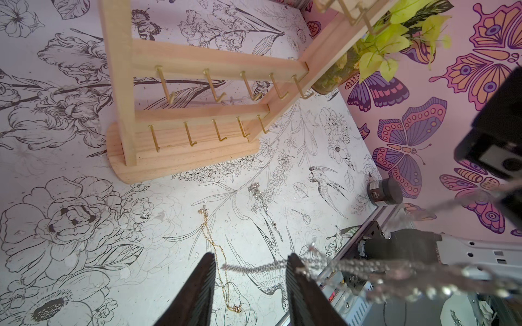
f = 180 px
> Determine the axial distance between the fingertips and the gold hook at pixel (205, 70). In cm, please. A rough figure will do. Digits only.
12
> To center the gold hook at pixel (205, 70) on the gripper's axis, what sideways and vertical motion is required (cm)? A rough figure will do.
4 left, 8 up
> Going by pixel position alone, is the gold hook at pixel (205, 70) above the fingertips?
yes
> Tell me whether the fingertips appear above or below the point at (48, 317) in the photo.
above
